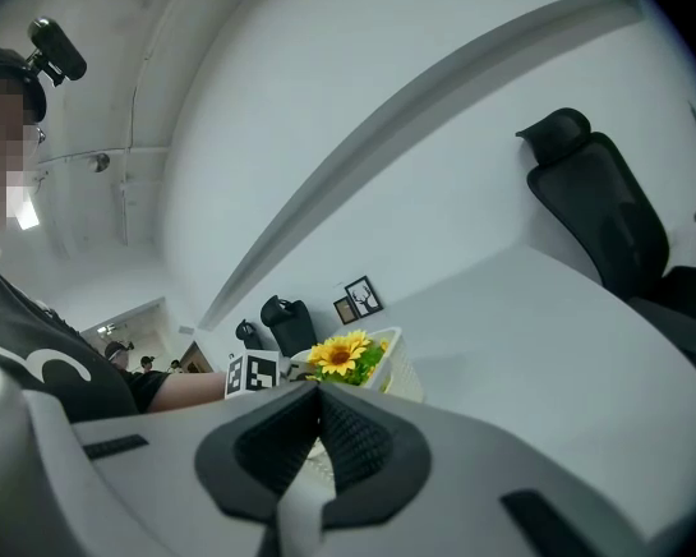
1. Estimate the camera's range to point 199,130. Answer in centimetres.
95.0 centimetres
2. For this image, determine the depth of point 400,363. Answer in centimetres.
26.2 centimetres
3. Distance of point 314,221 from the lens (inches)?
38.2 inches
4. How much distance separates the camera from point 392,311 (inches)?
33.3 inches
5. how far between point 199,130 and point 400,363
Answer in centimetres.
175.4 centimetres
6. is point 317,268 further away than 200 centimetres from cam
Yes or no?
no
